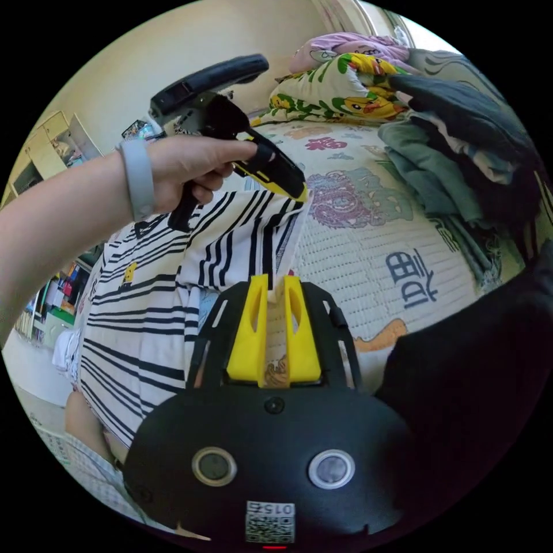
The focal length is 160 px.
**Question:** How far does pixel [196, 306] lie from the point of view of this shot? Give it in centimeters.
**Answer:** 18.2

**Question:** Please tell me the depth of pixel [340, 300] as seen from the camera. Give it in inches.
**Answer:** 5.7

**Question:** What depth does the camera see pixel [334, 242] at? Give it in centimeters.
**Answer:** 17.6

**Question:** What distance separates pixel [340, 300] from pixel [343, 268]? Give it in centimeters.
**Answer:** 3.6

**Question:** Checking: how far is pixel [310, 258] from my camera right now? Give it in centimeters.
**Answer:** 17.5

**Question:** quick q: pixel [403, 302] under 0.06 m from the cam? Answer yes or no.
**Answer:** No.

